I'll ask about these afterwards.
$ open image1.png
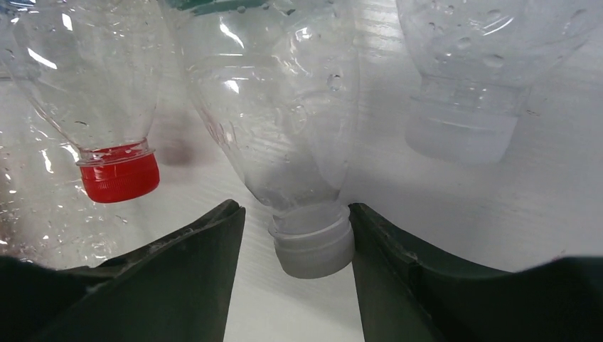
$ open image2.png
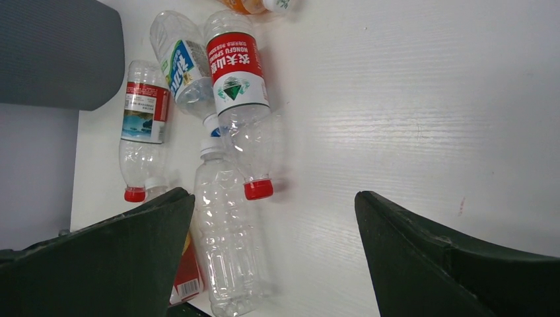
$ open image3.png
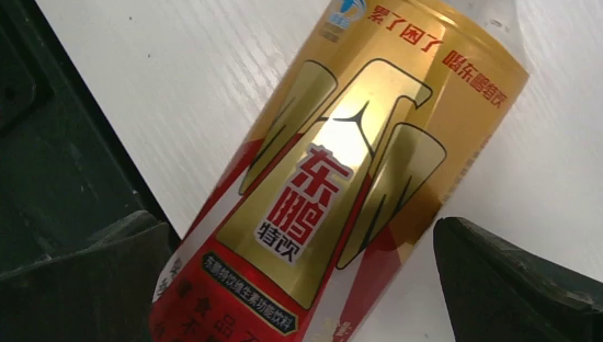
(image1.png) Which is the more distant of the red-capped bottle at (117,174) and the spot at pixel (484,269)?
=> the red-capped bottle at (117,174)
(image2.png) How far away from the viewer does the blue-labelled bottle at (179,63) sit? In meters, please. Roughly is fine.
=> 0.37 metres
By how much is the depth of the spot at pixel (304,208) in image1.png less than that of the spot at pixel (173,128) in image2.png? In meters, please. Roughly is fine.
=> 0.36 metres
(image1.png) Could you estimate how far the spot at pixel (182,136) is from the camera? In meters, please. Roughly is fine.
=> 0.17 metres
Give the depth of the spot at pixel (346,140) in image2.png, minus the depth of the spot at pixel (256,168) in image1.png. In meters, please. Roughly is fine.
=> 0.19 metres
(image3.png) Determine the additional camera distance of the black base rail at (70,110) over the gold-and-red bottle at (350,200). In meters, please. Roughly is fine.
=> 0.09 metres
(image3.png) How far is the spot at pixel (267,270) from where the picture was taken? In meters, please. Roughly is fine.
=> 0.14 metres
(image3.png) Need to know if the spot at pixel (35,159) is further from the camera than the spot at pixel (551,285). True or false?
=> true
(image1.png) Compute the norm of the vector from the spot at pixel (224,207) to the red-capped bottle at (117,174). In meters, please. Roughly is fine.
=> 0.05 metres
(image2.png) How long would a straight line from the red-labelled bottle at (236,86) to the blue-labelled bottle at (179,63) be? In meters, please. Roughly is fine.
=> 0.10 metres
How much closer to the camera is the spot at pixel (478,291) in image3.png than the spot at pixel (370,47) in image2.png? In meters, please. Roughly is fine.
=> 0.18 metres
